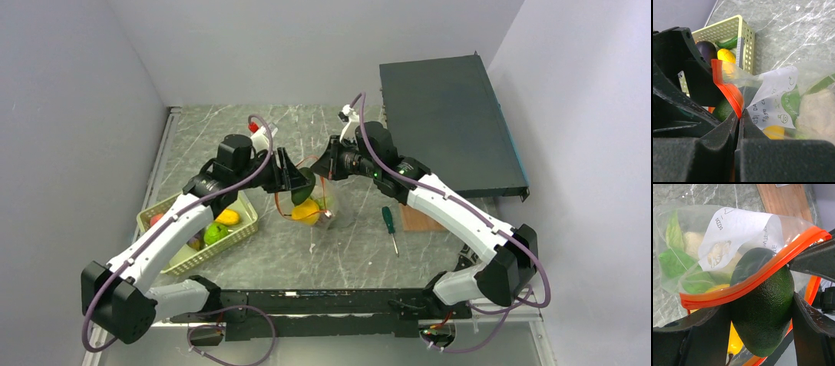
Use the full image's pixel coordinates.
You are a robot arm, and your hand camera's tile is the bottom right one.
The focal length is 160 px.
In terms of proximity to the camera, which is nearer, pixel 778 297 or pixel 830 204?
pixel 778 297

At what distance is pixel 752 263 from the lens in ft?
0.409

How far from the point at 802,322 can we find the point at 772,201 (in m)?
0.452

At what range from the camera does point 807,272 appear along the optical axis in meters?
0.128

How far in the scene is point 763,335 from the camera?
123 millimetres

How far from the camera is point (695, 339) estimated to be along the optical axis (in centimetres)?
7.4

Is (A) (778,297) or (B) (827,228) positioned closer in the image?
(A) (778,297)

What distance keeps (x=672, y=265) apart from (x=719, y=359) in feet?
0.788

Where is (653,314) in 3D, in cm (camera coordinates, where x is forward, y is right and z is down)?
(30.9, -15.4, 6.9)

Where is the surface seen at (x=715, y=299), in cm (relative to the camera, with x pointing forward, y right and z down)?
(11.0, -1.8, 1.6)

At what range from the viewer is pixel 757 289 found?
0.115 meters

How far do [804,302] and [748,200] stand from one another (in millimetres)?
394

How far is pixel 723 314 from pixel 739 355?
34.0cm

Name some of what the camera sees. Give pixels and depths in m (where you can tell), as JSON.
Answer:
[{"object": "zipper", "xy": [761, 279], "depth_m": 0.107}, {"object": "dark green avocado", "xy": [763, 309], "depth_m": 0.117}, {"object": "zip-top bag", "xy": [686, 248]}]

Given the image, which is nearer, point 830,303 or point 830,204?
point 830,303

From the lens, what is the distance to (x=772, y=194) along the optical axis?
1.557ft

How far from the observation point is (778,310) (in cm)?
11.8

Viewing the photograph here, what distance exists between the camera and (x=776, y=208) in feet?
1.584
